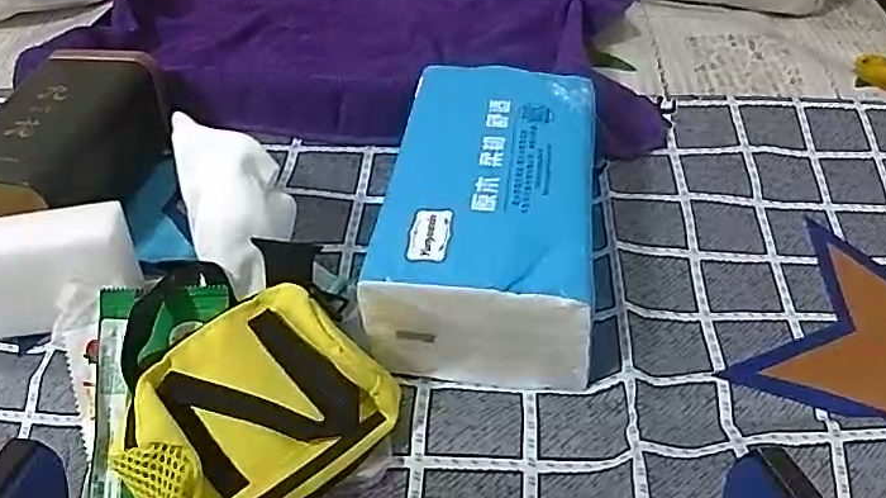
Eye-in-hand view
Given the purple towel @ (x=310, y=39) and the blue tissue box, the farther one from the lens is the purple towel.
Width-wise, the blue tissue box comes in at 8.4 centimetres.
